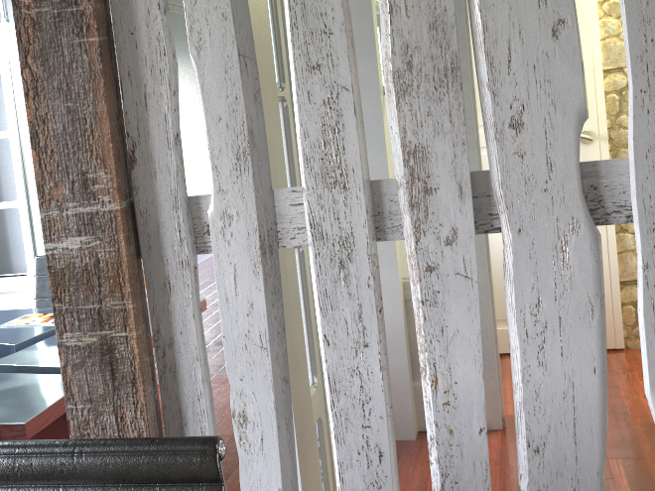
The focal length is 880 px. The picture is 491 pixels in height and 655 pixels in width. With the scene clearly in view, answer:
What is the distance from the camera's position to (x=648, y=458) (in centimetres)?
364

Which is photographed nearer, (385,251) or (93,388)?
(93,388)

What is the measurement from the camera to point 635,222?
5.22 feet

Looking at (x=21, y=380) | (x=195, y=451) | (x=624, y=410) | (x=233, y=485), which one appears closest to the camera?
(x=195, y=451)

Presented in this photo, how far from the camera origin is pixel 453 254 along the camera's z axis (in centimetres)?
166

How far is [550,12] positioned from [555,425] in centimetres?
76

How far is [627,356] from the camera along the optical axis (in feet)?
16.3

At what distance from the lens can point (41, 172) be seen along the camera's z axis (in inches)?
68.9

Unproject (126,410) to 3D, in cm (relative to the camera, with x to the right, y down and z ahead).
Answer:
(-41, 33, 180)

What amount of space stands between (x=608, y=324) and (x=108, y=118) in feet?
13.1

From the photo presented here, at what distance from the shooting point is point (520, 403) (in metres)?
1.69

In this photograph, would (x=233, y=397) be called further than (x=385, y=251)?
No

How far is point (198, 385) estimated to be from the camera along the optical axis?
1802mm

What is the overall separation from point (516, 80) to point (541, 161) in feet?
0.50

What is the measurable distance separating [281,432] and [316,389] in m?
0.85

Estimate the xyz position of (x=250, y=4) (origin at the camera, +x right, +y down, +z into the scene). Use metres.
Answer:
(-0.17, -0.54, 1.94)

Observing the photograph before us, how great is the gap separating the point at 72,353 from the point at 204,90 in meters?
0.60

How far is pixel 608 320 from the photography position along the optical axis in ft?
16.6

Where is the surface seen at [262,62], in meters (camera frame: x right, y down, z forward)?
(-0.15, -0.42, 2.01)

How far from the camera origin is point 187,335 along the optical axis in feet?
5.87

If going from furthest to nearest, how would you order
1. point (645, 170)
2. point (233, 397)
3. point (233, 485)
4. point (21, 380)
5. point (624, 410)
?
point (624, 410) → point (233, 485) → point (21, 380) → point (233, 397) → point (645, 170)

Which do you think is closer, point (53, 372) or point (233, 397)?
point (233, 397)

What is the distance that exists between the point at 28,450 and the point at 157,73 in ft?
2.41
